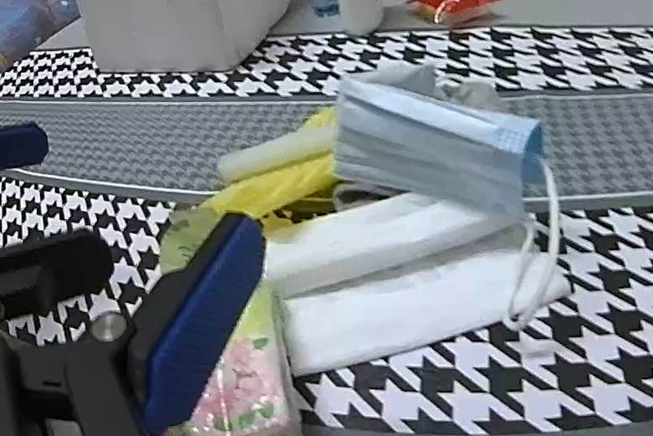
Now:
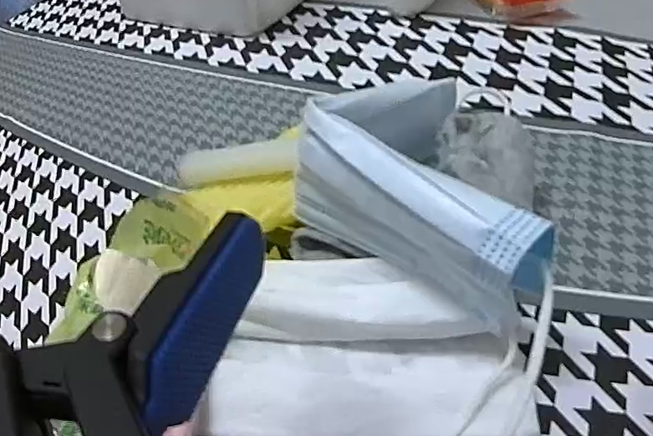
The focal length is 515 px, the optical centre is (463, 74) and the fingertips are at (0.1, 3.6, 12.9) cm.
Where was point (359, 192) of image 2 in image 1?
[397, 133]
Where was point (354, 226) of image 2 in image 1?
[389, 168]
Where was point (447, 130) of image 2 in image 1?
[439, 95]
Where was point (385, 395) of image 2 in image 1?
[446, 293]
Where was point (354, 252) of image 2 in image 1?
[388, 193]
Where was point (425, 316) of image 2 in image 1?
[461, 223]
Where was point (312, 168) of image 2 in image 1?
[353, 128]
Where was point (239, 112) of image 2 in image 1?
[245, 127]
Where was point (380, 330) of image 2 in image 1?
[427, 246]
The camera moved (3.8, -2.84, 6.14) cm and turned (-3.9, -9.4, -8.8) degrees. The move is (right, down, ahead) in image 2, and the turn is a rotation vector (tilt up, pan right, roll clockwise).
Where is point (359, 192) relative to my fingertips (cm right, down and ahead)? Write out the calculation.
Same point in image 1: (397, 133)
Lens distortion: small
With the camera's turn undone = (397, 133) rotated by (3.9, 9.4, 8.8) degrees = (476, 93)
Disparity in x = 476 - 359 = 117 px
Pixels from centre = 476 - 463 = 13 px
Depth = (focal length · move right - pixels from centre · move ahead) / disparity = (515 · 3.8 - 13 · 6.14) / 117 = (1957 - 79.82) / 117 = 1877.18 / 117 = 16.0 cm
Right of the camera ≈ -3.4 cm
Down from the camera ≈ 3.8 cm
From the fingertips = (right, down, depth) - fingertips = (-3.4, 3.8, 16.0) - (0.1, 3.6, 12.9) = (-3.5, 0.2, 3.1) cm
Between the fingers? no
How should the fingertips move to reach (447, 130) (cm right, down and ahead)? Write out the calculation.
Same point in image 1: (439, 95)
Lens distortion: small
With the camera's turn undone = (439, 95) rotated by (3.9, 9.4, 8.8) degrees = (523, 63)
Disparity in x = 523 - 447 = 76 px
Pixels from centre = 523 - 463 = 60 px
Depth = (focal length · move right - pixels from centre · move ahead) / disparity = (515 · 3.8 - 60 · 6.14) / 76 = (1957 - 368.4) / 76 = 1588.6 / 76 = 20.9 cm
Right of the camera = (x - centre x) · depth / focal length = (447 - 463) · 20.9 / 515 = -0.6 cm
Down from the camera = (y - centre y) · depth / focal length = (130 - 74) · 20.9 / 515 = 2.3 cm
From the fingertips = (right, down, depth) - fingertips = (-0.6, 2.3, 20.9) - (0.1, 3.6, 12.9) = (-0.7, -1.3, 8.0) cm
Between the fingers? no
